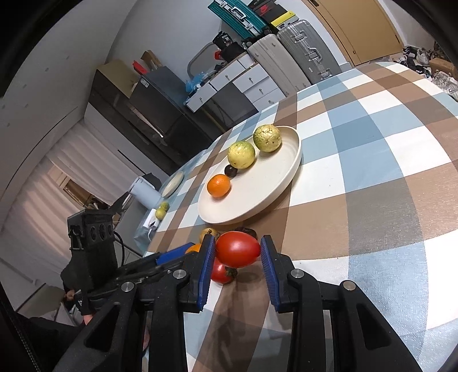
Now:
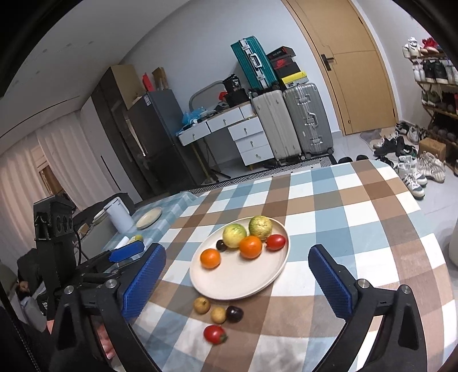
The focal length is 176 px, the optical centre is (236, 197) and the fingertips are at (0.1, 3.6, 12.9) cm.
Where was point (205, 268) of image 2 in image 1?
[215, 199]
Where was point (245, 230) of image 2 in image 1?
[251, 144]
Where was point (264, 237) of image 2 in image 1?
[273, 145]
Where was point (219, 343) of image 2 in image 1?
[229, 281]
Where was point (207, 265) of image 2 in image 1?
[216, 194]
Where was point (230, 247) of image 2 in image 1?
[240, 168]
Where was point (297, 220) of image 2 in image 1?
[309, 124]
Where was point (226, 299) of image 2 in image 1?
[235, 219]
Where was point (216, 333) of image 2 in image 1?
[221, 266]
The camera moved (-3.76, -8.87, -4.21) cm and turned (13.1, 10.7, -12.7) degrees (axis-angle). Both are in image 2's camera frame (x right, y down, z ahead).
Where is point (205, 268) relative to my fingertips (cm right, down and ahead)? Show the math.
Same point in image 1: (215, 199)
Lens distortion: too large to triangulate
Estimated depth ≈ 34.1 cm
Right of the camera ≈ -6.6 cm
Down from the camera ≈ 14.9 cm
From the fingertips = (right, down, depth) - fingertips = (-6.6, 14.9, 34.1) - (0.1, 3.6, 12.9) = (-6.7, 11.3, 21.2) cm
Between the fingers? no
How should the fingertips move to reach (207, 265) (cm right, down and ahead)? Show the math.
Same point in image 1: (216, 194)
Lens distortion: too large to triangulate
Estimated depth ≈ 32.7 cm
Right of the camera ≈ -5.8 cm
Down from the camera ≈ 13.5 cm
From the fingertips = (right, down, depth) - fingertips = (-5.8, 13.5, 32.7) - (0.1, 3.6, 12.9) = (-5.9, 9.9, 19.8) cm
Between the fingers? no
